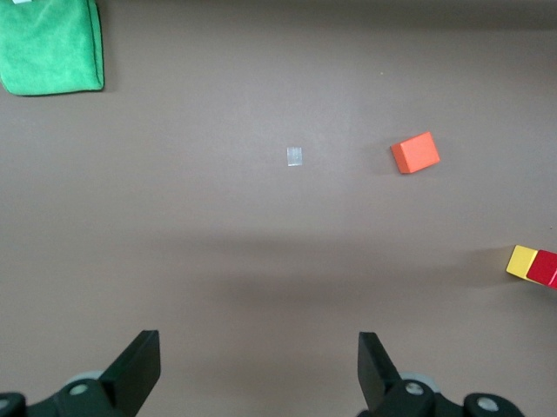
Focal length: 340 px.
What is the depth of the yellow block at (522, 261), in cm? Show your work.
Real span ~ 4.9 cm
Edge pixels: (518, 276), (526, 248)
Span in pixels = sqrt((526 - 518)**2 + (276 - 248)**2) = 29 px
Distance from the camera = focal length * real span / span in pixels = 340 * 4.9 / 29 = 57.4 cm
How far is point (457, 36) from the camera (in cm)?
54.1
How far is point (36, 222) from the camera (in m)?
0.586
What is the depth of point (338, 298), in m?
0.593
